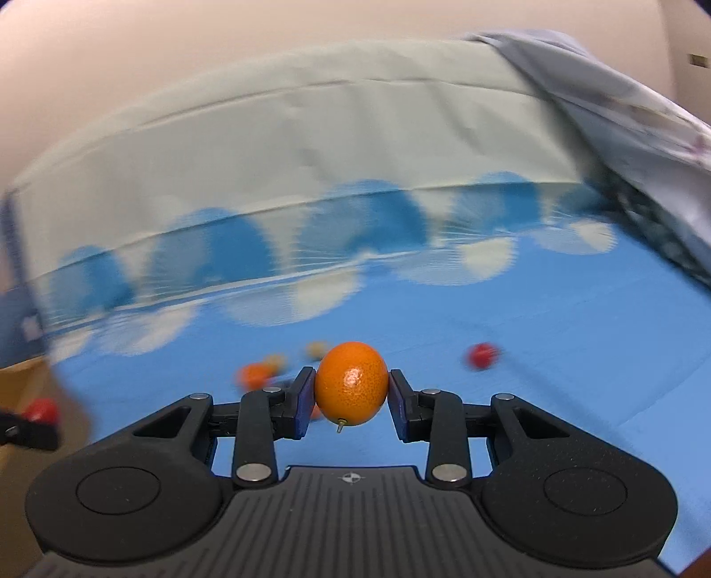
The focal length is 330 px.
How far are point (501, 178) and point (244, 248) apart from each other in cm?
54.2

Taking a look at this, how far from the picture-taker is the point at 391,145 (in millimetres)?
575

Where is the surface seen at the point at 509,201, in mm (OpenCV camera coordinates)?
(339, -209, 645)

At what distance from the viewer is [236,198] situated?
0.566 m

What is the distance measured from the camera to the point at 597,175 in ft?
2.091

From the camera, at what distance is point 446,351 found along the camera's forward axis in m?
0.405

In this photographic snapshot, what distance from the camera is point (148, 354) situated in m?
0.485

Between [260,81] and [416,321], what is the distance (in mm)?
506

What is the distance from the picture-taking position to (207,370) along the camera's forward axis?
44.0cm

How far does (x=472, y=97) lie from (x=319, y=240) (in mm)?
437

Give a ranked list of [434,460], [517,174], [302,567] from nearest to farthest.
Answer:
[302,567] < [434,460] < [517,174]

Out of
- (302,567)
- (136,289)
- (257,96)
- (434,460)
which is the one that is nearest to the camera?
(302,567)

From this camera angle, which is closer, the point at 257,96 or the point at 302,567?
the point at 302,567

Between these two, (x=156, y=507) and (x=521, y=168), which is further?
(x=521, y=168)

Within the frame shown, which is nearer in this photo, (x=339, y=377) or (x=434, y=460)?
(x=434, y=460)

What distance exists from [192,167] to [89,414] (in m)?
0.461

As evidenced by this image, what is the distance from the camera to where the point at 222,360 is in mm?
453

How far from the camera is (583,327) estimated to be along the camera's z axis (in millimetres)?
384

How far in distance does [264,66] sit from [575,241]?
0.710 m

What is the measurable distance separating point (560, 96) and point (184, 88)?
0.799m

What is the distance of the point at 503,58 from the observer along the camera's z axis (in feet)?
1.787

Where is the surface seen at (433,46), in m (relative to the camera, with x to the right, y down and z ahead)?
(0.166, -0.516, 0.526)

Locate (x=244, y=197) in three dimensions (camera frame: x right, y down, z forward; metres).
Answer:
(-0.198, -0.184, 0.568)
